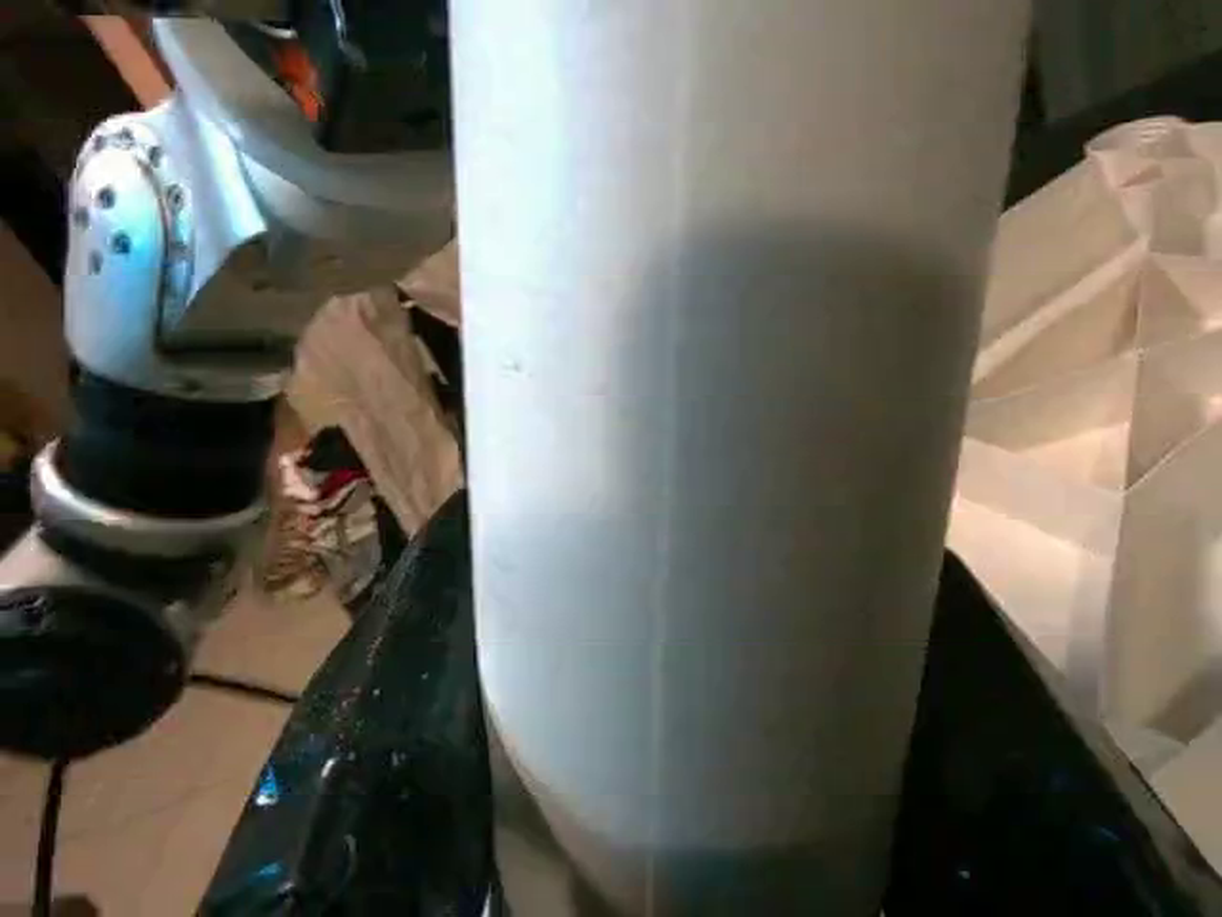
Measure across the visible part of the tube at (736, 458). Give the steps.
Physical size ≈ 4.0 cm
Endpoints: (468, 458), (957, 458)
Size in the image = 957 - 468 = 489 px
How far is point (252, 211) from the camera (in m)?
0.20
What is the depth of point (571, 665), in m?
0.06
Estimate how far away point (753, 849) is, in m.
0.07
